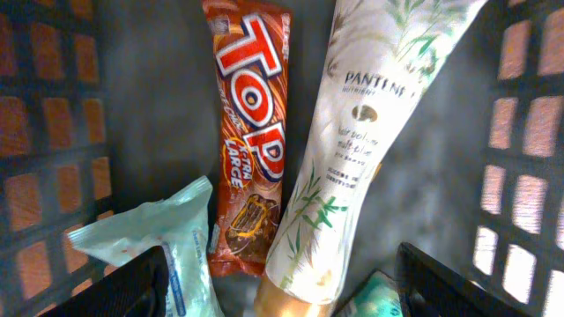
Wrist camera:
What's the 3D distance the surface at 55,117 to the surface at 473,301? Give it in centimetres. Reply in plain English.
Taking depth into account, the surface at 55,117 and the surface at 473,301 are 19.5 cm apart.
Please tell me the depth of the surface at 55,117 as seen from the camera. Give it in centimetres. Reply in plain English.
Along the camera's viewing axis, the surface at 55,117 is 15.3 cm out.
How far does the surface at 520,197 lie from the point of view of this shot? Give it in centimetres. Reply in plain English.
Judging by eye, the surface at 520,197 is 14.8 cm from the camera.
